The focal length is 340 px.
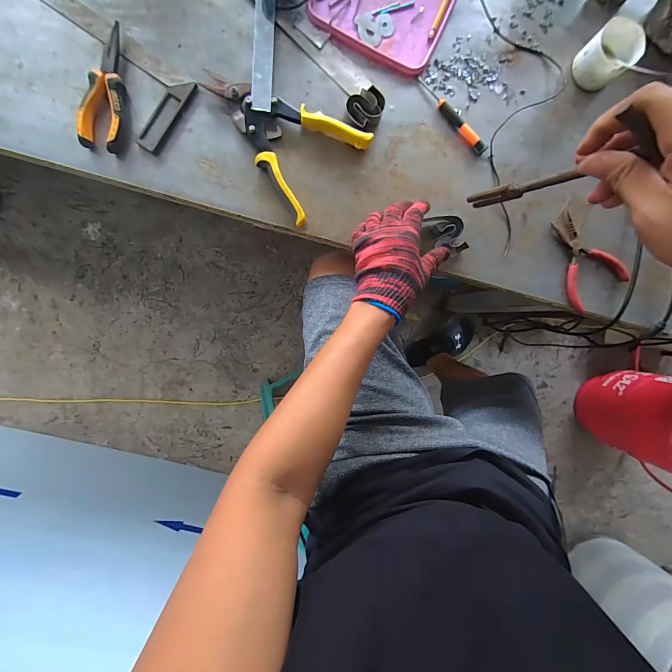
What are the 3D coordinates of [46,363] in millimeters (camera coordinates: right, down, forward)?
(-1002, 97, 1184)

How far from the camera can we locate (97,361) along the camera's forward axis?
46.66 inches

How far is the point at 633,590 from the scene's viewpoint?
1.144 meters

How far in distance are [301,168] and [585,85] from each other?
0.435m

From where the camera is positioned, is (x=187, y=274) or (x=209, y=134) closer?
(x=209, y=134)

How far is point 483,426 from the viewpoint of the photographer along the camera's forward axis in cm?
57.2

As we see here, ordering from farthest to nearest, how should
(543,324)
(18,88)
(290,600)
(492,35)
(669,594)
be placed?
(669,594) > (543,324) > (492,35) > (18,88) > (290,600)

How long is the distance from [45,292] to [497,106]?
1.418 meters

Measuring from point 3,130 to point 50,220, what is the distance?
0.888 m

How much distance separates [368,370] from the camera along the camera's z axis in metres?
0.492

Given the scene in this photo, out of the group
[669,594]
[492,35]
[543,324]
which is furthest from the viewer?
[669,594]

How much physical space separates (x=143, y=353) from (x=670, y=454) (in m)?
1.710

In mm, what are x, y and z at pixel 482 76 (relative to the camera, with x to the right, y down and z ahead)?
(215, -380, 500)

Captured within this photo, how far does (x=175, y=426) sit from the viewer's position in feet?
4.030

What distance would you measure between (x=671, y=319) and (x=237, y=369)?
1130 mm

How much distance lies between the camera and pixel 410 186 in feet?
1.637

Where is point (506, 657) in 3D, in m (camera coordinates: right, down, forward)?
(0.110, 0.208, 0.222)

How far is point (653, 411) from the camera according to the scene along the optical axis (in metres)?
1.032

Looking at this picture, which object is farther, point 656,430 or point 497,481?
point 656,430

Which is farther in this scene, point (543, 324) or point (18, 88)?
point (543, 324)

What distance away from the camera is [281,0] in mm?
469

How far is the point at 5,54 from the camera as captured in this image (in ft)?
1.452

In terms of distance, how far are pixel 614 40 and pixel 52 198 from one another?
59.40 inches
